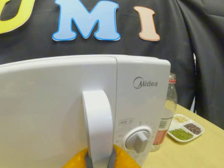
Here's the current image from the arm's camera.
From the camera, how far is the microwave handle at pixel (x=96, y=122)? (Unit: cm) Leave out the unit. 9.9
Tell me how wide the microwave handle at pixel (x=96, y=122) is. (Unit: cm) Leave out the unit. 2.2
